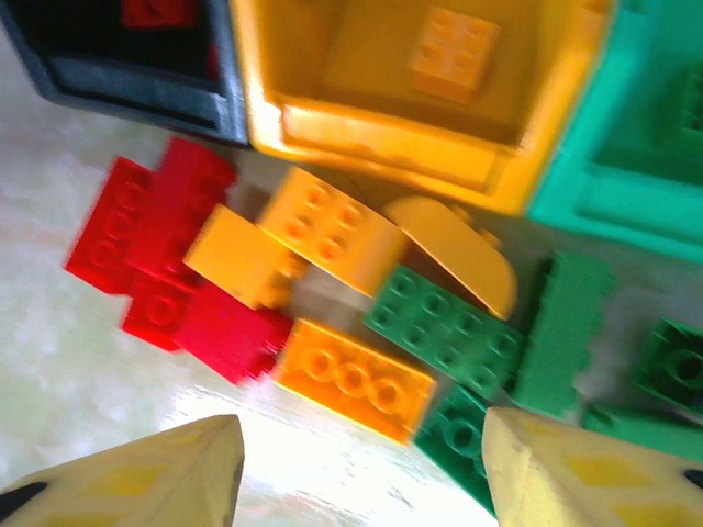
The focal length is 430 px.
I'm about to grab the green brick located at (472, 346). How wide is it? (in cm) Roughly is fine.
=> 3
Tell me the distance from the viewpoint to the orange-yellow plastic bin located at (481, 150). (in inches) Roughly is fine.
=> 6
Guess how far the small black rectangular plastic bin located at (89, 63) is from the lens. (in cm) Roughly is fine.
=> 20
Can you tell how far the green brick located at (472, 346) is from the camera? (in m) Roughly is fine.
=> 0.18
